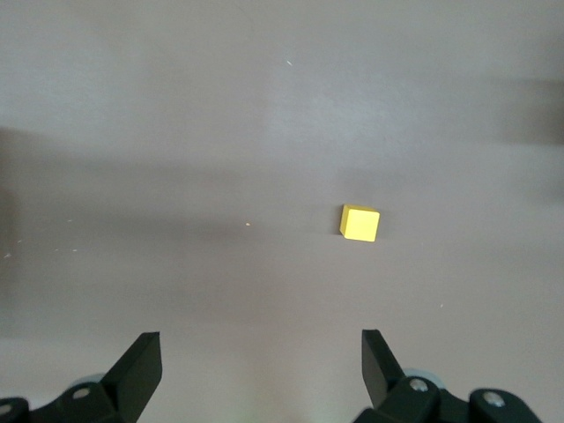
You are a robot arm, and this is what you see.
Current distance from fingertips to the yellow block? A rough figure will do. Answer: 16 inches away.
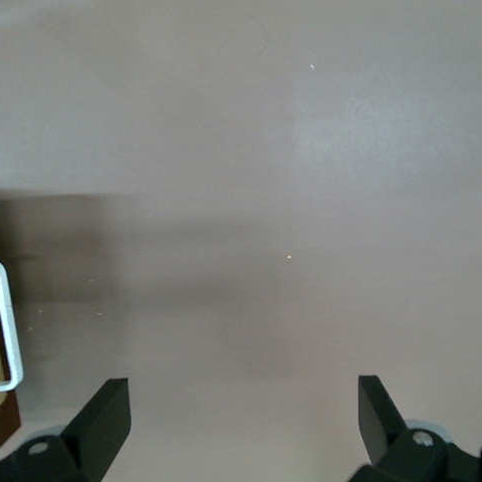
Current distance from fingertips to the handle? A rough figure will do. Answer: 17 inches away.
